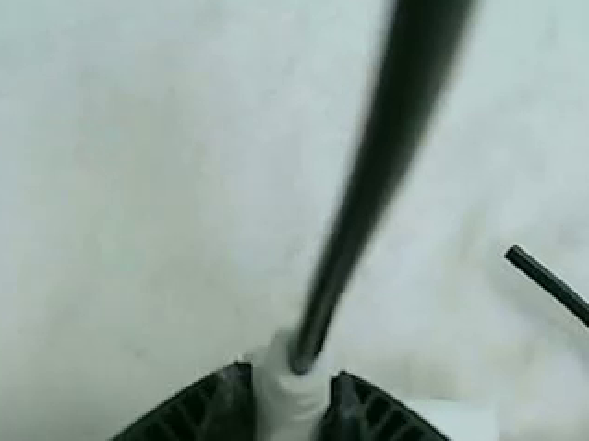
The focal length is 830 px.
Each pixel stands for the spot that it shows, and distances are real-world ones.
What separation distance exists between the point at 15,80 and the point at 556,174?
13.6 centimetres

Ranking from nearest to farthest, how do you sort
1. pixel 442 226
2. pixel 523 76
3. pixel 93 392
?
pixel 93 392
pixel 442 226
pixel 523 76

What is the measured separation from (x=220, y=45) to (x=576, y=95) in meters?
0.09

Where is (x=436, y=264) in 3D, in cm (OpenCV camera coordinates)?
(3.3, 1.0, 19.3)

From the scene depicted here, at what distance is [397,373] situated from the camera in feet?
0.59

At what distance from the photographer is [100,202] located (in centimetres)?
19.6

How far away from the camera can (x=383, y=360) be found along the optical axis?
0.592 feet

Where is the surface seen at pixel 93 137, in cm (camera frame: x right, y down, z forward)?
(-4.8, -2.0, 20.5)

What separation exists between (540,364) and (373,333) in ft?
0.12

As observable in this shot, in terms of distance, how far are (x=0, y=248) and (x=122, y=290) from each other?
29 millimetres

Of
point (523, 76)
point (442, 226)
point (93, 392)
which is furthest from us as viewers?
point (523, 76)

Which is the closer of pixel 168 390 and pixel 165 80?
pixel 168 390

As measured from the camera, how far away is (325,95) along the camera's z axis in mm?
216

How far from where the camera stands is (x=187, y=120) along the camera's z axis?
0.685 feet

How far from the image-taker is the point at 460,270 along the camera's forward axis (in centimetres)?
19.3

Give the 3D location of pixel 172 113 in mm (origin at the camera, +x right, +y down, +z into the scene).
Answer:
(-30, -26, 210)

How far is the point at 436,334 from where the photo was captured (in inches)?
7.25

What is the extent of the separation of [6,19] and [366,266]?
0.368ft

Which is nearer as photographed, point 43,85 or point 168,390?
point 168,390

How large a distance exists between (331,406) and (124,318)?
6.8 cm

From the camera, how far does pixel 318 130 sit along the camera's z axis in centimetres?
21.0

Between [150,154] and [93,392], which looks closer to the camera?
[93,392]

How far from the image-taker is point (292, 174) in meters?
0.20
